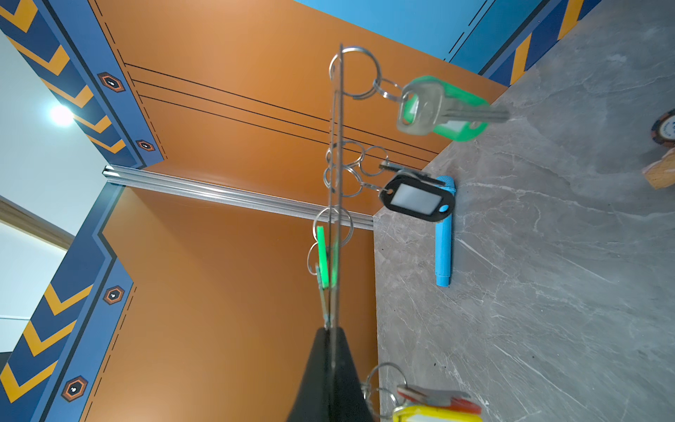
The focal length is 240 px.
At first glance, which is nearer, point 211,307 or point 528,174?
point 528,174

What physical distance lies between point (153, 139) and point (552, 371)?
94.4 cm

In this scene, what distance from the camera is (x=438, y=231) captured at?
0.540 metres

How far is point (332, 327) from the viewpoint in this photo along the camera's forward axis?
0.090 meters

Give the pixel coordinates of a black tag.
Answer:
(416,199)

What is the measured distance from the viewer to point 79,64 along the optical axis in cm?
47.9

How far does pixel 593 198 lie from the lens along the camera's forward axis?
0.313 meters

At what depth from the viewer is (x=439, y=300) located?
54.5 centimetres

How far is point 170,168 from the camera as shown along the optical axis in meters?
0.770

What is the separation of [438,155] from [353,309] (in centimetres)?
54.6

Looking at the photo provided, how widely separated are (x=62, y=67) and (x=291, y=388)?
90.3cm

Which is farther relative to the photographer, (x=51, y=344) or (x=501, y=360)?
(x=51, y=344)

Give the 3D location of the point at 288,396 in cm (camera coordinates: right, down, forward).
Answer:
(-11.7, 51.6, 67.5)

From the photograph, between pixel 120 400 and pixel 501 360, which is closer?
pixel 501 360

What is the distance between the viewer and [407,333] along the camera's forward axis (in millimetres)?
636

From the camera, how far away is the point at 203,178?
80.8cm

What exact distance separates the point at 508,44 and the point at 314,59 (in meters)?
0.336

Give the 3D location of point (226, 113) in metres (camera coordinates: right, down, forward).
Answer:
(-0.246, -0.202, 0.564)
